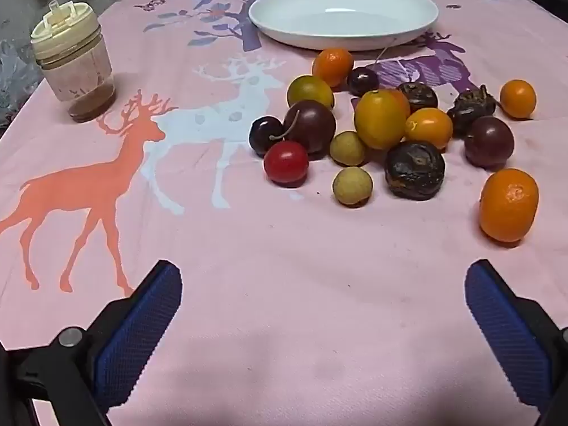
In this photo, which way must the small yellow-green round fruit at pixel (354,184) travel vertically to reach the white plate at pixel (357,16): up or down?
up
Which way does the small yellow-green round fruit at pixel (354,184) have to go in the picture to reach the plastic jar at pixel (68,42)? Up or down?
up
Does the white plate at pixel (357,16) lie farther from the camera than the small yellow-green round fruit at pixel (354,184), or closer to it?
farther
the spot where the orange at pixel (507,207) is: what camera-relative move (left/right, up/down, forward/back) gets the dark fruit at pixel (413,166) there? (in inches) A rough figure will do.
2 to the right, 1 down, 2 back
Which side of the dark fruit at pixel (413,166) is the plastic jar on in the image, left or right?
left
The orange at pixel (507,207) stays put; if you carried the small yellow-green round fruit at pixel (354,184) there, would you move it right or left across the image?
right
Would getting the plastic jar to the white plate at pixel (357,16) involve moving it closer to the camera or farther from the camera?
farther
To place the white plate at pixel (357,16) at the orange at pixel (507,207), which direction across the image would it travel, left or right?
right
